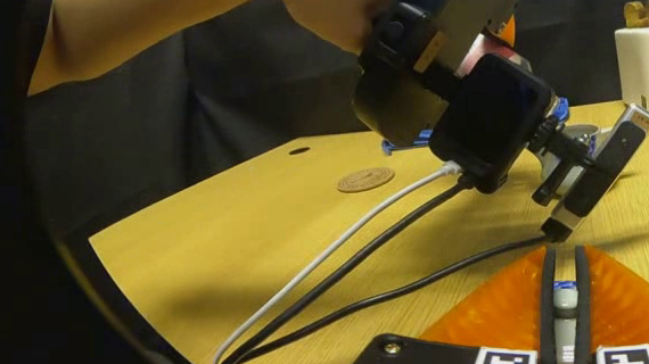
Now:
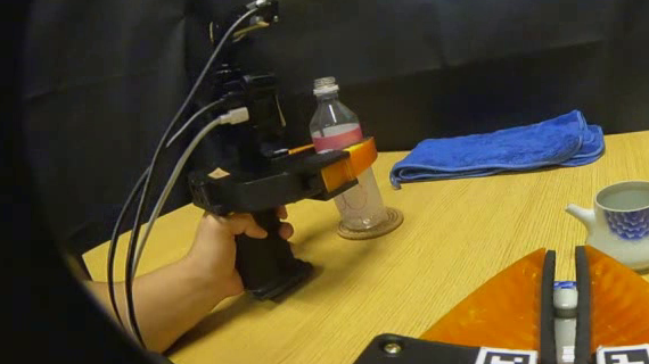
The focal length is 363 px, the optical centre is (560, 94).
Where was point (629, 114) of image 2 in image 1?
[592, 87]
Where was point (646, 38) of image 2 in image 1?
[606, 19]
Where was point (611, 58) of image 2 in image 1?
[574, 38]
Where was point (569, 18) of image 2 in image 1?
[536, 4]
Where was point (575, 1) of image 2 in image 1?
out of view
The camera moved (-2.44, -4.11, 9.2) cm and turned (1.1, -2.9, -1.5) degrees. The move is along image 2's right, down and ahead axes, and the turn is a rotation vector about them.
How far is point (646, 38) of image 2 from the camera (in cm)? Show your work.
Same point in image 1: (606, 19)
Lens distortion: too large to triangulate
Depth ≈ 63.9 cm
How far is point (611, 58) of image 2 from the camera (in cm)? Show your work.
Same point in image 1: (574, 38)
Lens distortion: too large to triangulate
Depth ≈ 64.8 cm
